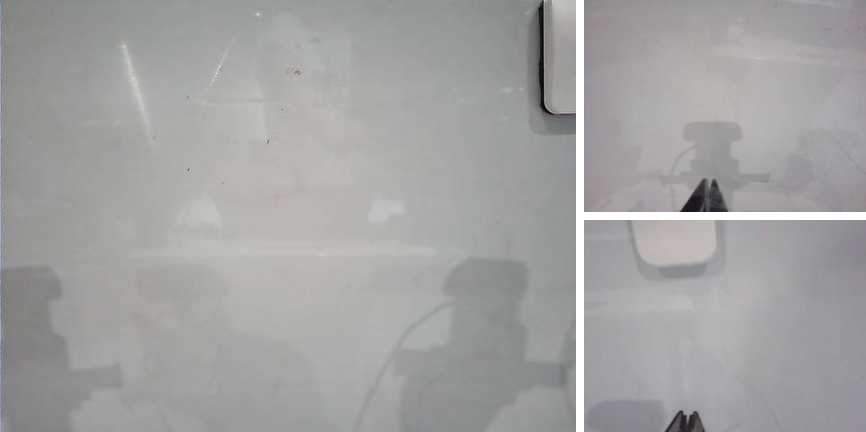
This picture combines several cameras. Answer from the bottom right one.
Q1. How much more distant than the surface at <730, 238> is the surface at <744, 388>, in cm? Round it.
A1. 6 cm

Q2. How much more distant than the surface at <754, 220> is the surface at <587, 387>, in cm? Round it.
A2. 4 cm

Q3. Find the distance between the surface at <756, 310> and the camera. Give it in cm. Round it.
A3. 26 cm

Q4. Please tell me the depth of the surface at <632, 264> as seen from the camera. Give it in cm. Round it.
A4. 23 cm

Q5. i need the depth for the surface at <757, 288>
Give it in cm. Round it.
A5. 25 cm

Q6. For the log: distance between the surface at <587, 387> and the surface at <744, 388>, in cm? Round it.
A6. 16 cm

